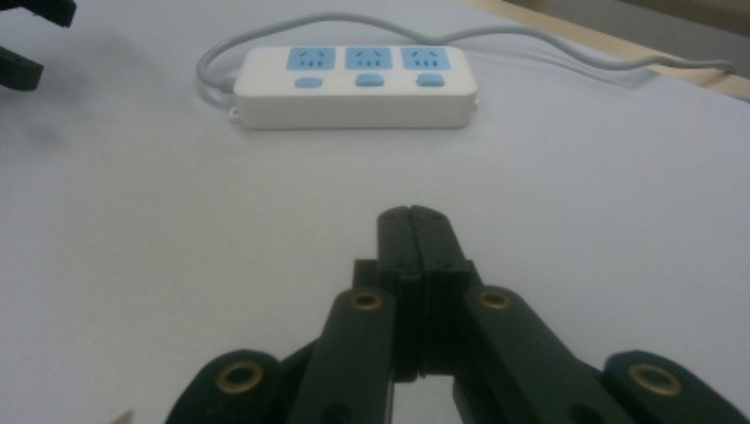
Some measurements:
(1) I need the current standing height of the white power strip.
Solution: 0.032 metres
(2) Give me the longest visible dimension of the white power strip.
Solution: 0.164 metres
